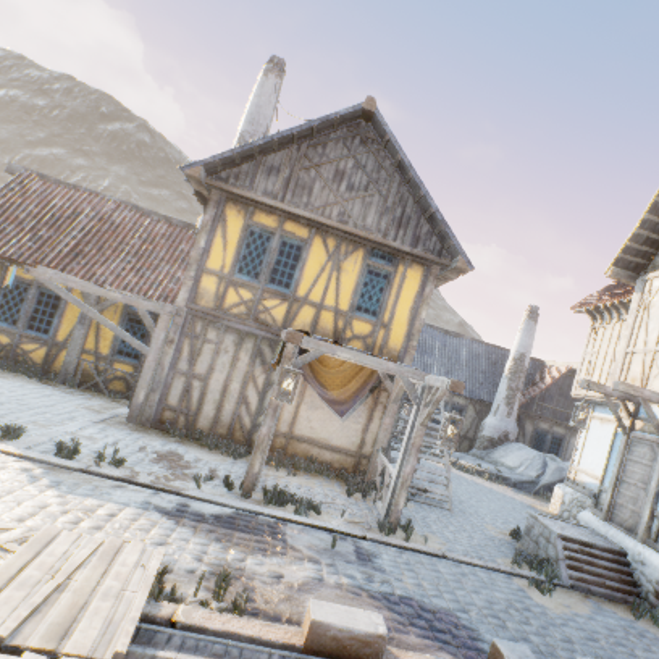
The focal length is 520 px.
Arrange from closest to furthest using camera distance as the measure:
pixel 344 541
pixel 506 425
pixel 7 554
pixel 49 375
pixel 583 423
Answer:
pixel 7 554 < pixel 344 541 < pixel 583 423 < pixel 49 375 < pixel 506 425

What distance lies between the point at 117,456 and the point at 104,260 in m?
8.30

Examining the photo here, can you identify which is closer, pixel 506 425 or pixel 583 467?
pixel 583 467

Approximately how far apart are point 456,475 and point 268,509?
11.7 metres

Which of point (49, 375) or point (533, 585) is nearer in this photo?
point (533, 585)

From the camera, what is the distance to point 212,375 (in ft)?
42.3

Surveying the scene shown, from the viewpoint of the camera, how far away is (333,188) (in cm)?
1298

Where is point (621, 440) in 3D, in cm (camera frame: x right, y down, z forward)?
(675, 256, 1112)

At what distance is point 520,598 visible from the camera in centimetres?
759

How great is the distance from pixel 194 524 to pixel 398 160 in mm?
9296

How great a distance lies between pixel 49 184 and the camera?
1775 cm

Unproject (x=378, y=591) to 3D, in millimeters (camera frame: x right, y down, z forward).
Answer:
(659, 3433, 6556)

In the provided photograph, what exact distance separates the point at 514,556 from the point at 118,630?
24.7 feet

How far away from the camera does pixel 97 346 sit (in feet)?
51.6

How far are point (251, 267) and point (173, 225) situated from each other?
6217mm

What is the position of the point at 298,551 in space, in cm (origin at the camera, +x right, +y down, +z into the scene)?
(-42, 315, 727)

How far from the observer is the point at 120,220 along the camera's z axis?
57.5 ft

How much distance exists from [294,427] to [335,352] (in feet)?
12.3

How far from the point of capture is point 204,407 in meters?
12.8

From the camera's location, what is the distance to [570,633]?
669cm

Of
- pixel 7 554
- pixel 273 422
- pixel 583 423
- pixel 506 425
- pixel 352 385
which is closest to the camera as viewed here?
pixel 7 554

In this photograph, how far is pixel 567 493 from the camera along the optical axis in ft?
51.4

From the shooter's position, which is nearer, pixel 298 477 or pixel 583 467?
pixel 298 477
